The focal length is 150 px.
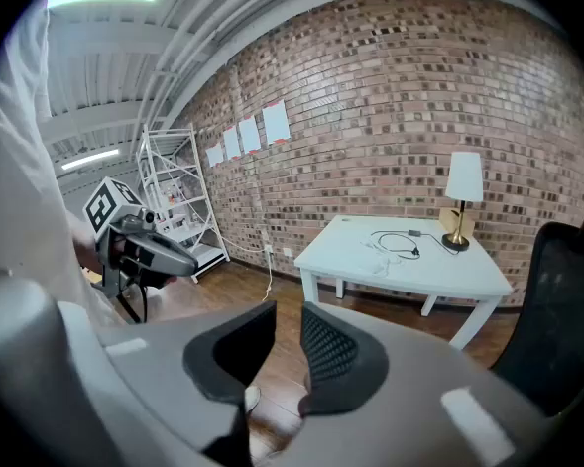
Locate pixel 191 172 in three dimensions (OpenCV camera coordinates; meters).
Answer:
(-1.428, -0.867, 1.799)

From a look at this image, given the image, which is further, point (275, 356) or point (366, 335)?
point (275, 356)

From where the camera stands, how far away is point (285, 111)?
35.51 inches

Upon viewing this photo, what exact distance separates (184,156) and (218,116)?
109.1 cm

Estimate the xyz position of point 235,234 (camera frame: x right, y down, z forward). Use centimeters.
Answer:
(-71.9, 1.5, 183.4)

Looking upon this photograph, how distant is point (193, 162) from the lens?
176.1 cm

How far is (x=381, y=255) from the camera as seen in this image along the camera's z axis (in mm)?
486

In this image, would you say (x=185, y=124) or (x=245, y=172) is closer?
(x=245, y=172)

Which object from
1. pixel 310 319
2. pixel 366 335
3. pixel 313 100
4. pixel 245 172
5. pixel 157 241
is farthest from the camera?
pixel 245 172

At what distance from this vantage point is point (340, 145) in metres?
0.833

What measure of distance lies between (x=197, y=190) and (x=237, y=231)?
970 mm

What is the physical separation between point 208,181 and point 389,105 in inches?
78.14

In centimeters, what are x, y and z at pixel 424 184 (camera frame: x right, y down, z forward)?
(76.6, -27.4, 66.7)

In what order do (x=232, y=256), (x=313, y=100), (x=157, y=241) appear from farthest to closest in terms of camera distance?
1. (x=232, y=256)
2. (x=313, y=100)
3. (x=157, y=241)

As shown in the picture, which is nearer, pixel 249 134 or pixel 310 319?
pixel 310 319

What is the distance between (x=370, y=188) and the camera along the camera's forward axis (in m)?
0.854

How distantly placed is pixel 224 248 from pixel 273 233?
1.044 meters

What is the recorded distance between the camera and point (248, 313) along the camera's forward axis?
3.46 inches

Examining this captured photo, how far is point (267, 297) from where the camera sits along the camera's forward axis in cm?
141.7

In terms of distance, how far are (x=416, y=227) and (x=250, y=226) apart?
1.475m

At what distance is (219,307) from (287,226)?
107.0 cm

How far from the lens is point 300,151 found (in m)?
0.984

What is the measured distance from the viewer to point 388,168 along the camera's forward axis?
0.748 meters
